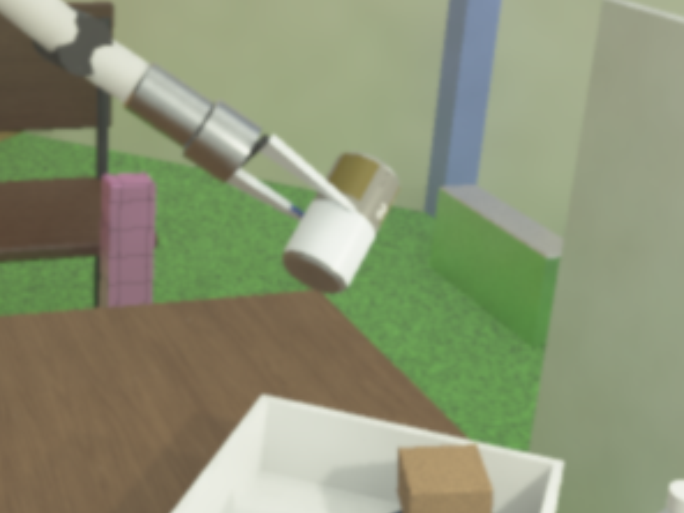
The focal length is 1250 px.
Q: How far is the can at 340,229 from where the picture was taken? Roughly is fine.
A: Around 1.1 m.
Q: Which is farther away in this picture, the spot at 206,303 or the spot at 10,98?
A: The spot at 10,98.
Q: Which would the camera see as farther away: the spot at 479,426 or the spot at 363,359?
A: The spot at 479,426.
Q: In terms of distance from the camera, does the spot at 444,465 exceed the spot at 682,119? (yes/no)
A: No.
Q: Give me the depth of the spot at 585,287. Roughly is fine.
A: Around 1.6 m.
